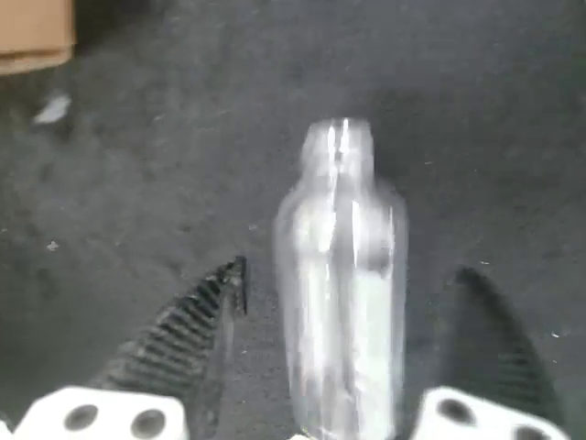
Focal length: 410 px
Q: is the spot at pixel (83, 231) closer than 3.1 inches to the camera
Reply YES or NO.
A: NO.
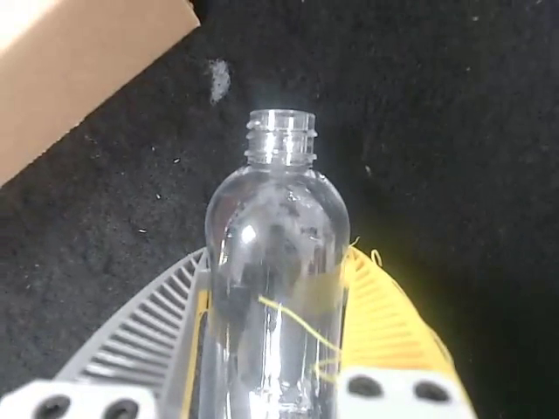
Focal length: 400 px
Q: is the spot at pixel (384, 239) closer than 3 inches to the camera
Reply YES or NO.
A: NO.
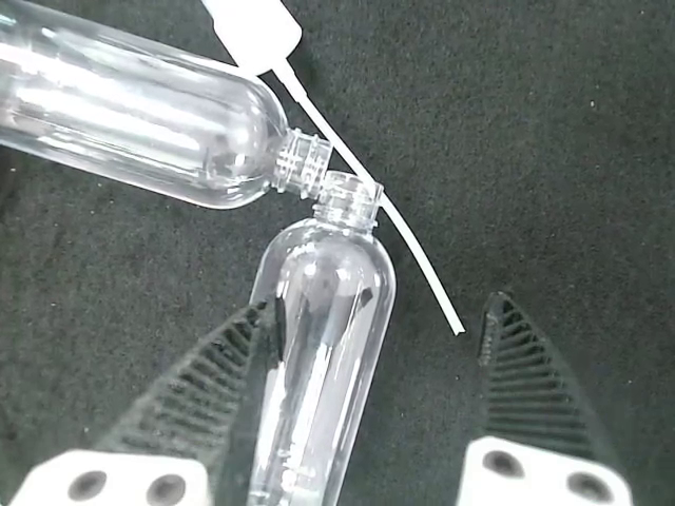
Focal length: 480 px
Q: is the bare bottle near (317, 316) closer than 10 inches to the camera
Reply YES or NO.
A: YES.
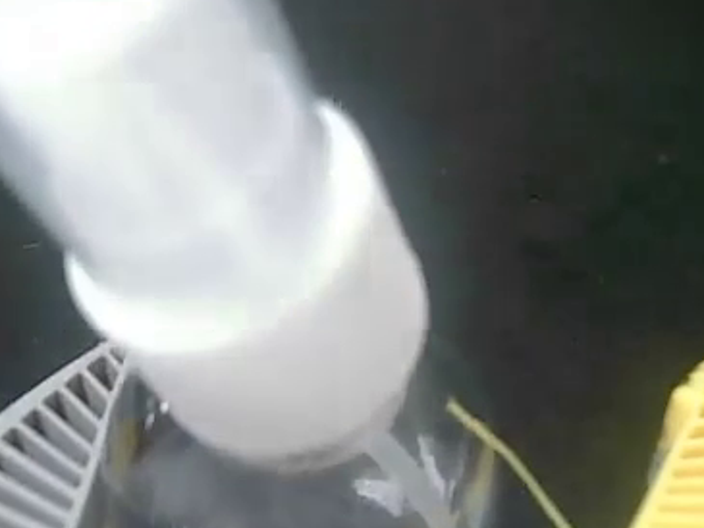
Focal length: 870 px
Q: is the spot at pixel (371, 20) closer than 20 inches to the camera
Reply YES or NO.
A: YES.
